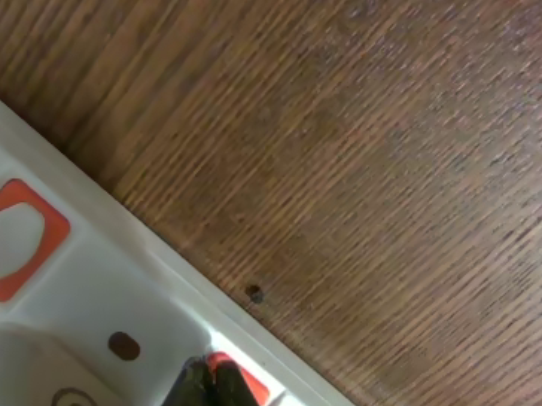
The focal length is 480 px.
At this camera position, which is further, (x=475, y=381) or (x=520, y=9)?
(x=475, y=381)

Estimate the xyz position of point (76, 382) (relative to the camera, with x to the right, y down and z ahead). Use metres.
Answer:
(-0.037, 0.034, 0.087)

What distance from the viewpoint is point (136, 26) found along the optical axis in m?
0.106

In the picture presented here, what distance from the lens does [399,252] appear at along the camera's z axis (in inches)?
4.63

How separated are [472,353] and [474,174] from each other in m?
0.045

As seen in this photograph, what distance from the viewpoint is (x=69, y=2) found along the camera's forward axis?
104mm

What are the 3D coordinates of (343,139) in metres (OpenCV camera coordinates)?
(0.016, -0.014, 0.111)

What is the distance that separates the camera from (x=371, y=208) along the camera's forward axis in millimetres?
115

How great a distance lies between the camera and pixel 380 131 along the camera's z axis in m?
0.110

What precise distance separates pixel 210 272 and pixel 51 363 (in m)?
0.045

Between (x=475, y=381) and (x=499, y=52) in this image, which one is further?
(x=475, y=381)

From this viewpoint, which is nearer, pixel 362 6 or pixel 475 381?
pixel 362 6

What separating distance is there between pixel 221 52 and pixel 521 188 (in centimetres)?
7.2

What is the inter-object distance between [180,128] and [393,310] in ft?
0.221

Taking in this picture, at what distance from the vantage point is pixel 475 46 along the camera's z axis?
0.104 meters

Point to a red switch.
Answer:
(253, 384)

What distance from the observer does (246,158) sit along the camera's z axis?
0.113 metres

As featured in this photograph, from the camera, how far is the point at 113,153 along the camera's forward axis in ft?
0.371
